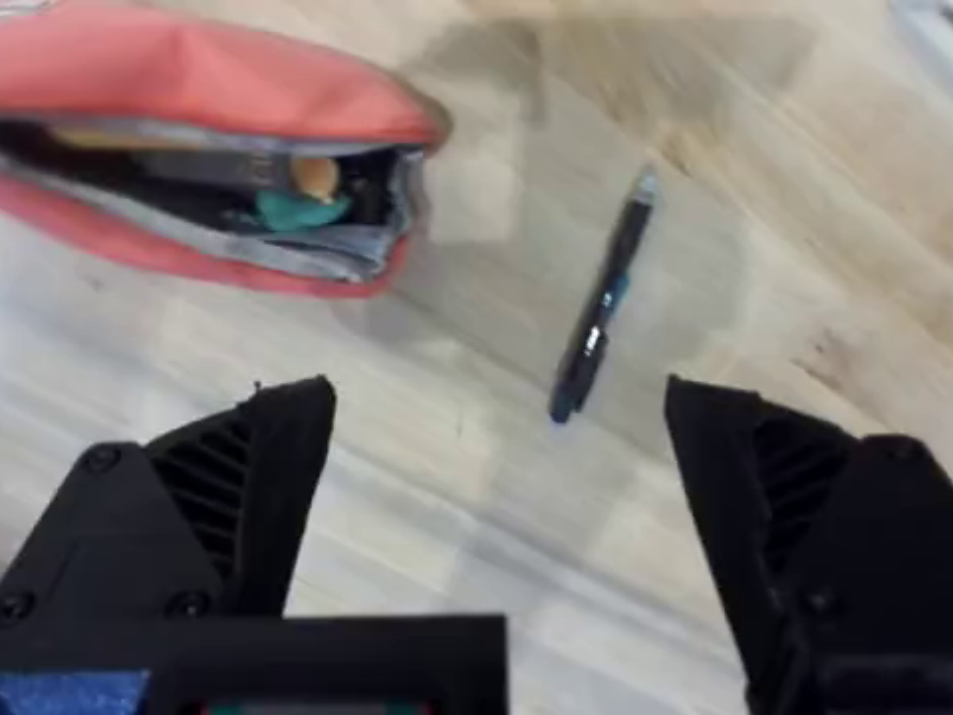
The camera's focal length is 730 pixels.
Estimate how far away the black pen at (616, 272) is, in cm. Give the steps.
Real size ≈ 13.9 cm
Edge pixels: (557, 423), (655, 177)
Size in pixels = √((655 − 557)² + (423 − 177)²) = 265 px
Distance from the camera = focal length × real size ÷ size in pixels = 730 × 13.9 ÷ 265 = 38.3 cm
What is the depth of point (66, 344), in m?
0.375
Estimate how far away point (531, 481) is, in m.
0.424
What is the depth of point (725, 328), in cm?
39.5
